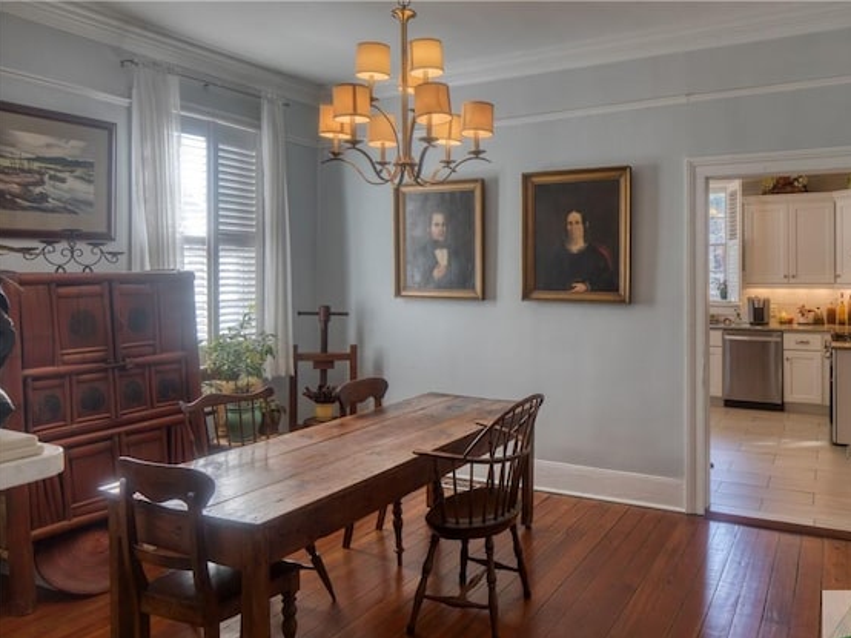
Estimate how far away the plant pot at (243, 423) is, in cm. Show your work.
Edges: (243, 404), (243, 444)
Real size ≈ 25.5 cm
Apparent size = 444 − 404 = 40 px
Focal length ≈ 690 px
Depth = focal length × real size / apparent size = 690 × 25.5 / 40 = 439.9 cm
